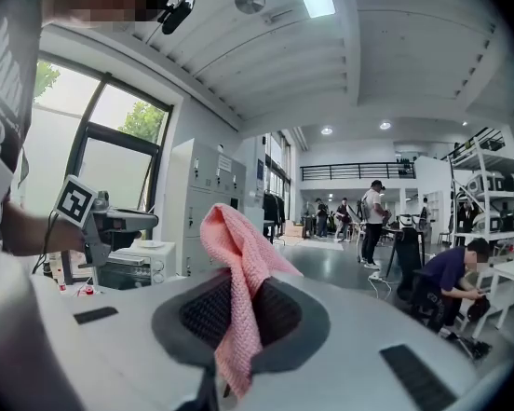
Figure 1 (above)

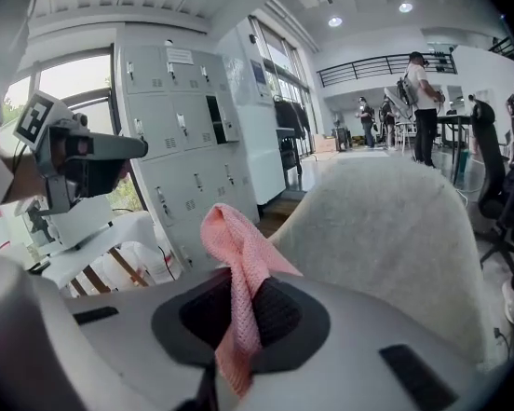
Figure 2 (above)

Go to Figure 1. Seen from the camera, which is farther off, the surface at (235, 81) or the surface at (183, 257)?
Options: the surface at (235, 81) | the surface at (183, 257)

the surface at (235, 81)

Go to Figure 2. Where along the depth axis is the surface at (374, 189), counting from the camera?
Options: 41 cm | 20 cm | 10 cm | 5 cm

20 cm

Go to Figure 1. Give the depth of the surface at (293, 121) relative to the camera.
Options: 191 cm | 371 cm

191 cm

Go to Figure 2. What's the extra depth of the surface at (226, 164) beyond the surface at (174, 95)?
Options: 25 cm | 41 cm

41 cm

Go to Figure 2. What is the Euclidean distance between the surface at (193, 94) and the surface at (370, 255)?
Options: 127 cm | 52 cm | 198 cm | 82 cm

127 cm

